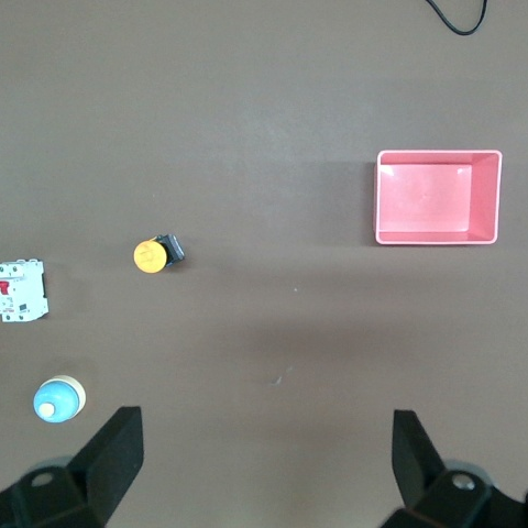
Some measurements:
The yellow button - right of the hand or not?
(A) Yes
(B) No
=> B
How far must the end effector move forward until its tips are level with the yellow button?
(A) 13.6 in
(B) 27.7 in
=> A
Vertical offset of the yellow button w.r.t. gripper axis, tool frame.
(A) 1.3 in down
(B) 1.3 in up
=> B
